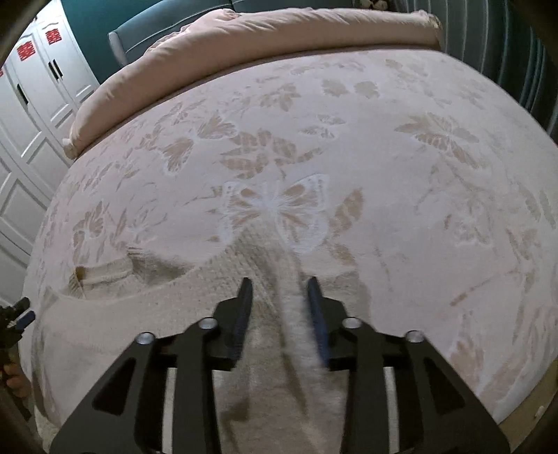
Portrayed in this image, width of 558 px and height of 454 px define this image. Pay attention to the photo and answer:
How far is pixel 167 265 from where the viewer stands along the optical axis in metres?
0.173

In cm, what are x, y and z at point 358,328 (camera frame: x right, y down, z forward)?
(3.0, 3.8, 7.2)

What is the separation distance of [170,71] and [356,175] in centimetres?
68.1

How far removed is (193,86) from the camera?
20.49 inches

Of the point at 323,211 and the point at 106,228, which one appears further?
the point at 106,228

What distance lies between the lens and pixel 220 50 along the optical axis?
47.2 cm

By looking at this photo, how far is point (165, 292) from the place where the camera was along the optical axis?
0.160m

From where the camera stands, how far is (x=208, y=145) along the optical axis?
290mm

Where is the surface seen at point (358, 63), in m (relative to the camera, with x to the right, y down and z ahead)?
(0.200, -0.416, 0.398)

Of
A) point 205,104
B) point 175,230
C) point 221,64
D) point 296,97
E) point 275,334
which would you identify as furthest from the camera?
point 221,64

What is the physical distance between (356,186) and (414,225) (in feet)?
0.219

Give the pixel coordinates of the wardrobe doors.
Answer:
(35, 105)

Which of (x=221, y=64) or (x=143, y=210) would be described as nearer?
(x=143, y=210)

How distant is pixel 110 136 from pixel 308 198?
76.1 centimetres

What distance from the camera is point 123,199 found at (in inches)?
11.04

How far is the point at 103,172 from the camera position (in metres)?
0.372

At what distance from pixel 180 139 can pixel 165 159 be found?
50mm

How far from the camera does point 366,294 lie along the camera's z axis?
0.143 m
